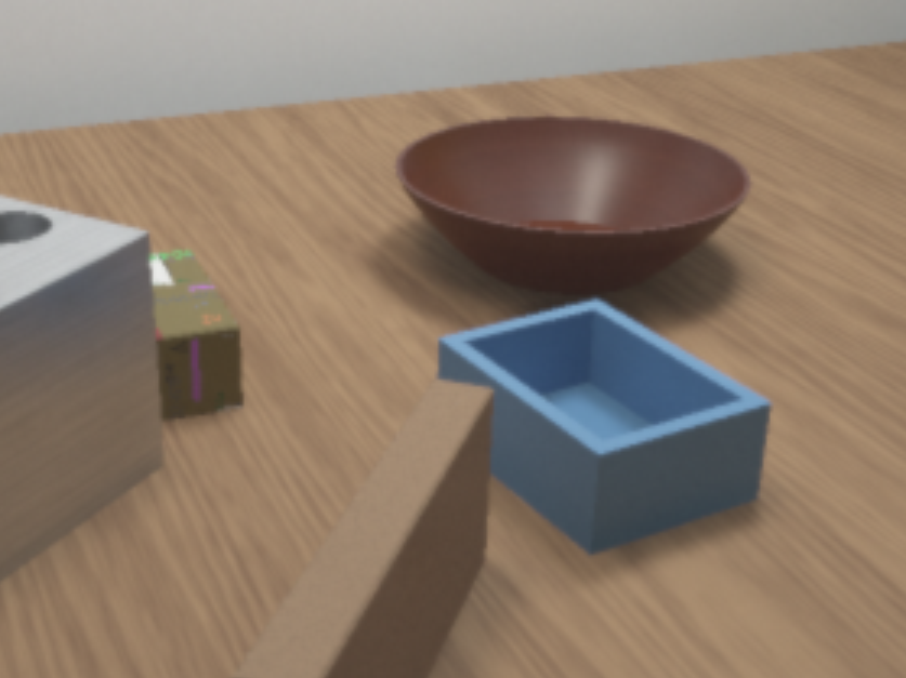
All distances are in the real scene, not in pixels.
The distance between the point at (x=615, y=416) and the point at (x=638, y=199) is 17.8 cm.
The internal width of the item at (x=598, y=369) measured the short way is 4.9 cm.
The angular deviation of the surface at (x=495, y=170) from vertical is 41°.
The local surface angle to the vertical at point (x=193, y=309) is 90°.
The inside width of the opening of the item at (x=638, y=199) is 13.2 cm.
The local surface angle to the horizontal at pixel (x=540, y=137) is 57°.
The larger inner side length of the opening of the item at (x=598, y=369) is 6.9 cm.
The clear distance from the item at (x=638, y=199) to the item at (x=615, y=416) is 4.3 cm.
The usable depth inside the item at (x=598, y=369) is 2.6 cm.
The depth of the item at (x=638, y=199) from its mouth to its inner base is 3.6 cm.
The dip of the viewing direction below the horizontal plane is 26°.
